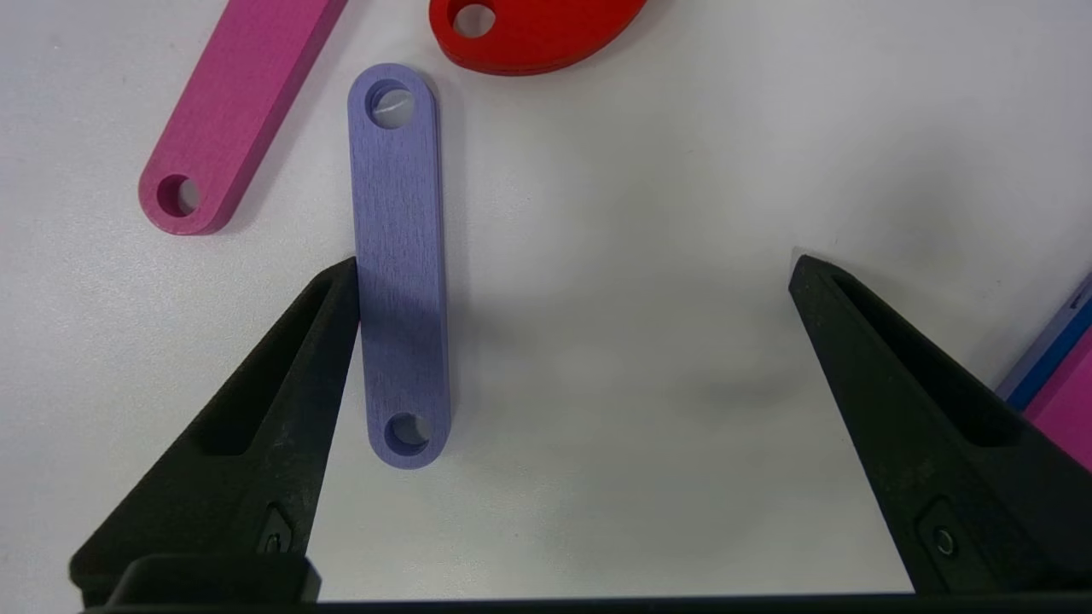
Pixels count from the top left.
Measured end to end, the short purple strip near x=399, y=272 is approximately 8.8 centimeters.
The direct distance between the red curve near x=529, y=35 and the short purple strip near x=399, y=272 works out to 5.7 centimeters.
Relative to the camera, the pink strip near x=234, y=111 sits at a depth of 11.5 centimeters.
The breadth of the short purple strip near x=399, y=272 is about 2.0 centimeters.
